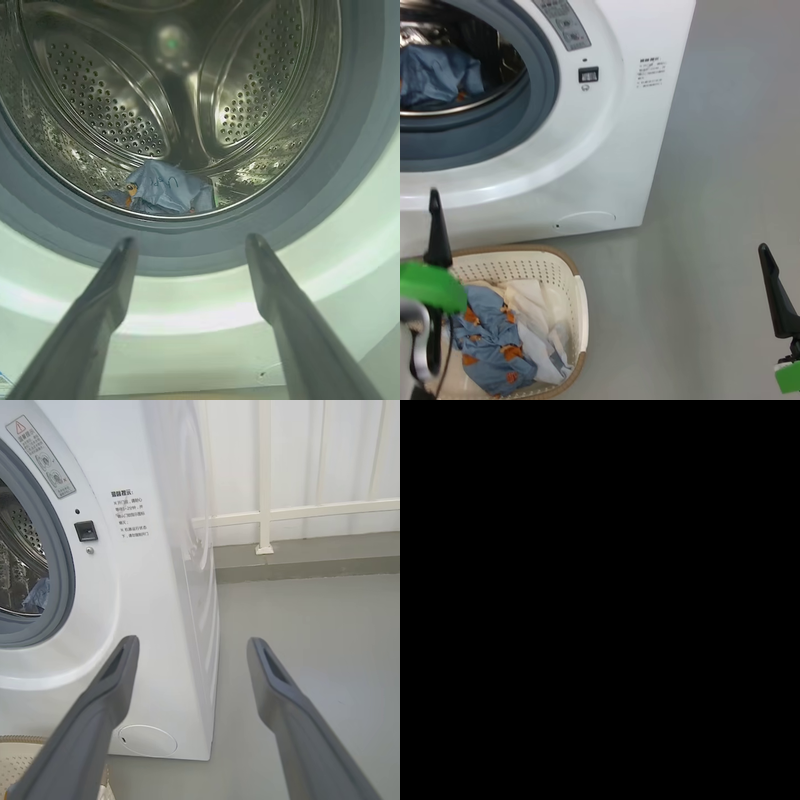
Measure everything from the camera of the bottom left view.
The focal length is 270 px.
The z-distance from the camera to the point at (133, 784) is 19.7 in.
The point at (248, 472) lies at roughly 37.9 in from the camera.
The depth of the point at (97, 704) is 2.7 in.
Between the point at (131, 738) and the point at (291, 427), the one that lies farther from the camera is the point at (291, 427).
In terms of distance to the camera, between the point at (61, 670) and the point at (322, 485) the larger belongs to the point at (322, 485).
